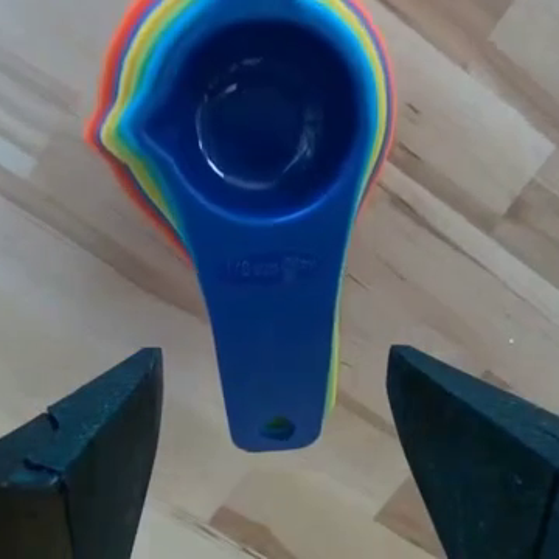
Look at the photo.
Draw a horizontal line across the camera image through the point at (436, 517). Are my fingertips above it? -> Yes.
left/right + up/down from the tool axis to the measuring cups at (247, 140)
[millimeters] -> 6 mm left and 43 mm up.
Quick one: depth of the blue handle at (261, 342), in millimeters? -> 149 mm.
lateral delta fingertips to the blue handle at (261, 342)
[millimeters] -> 2 mm left.
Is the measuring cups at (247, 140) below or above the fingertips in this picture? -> Above.
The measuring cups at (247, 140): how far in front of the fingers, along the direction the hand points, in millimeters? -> 50 mm.
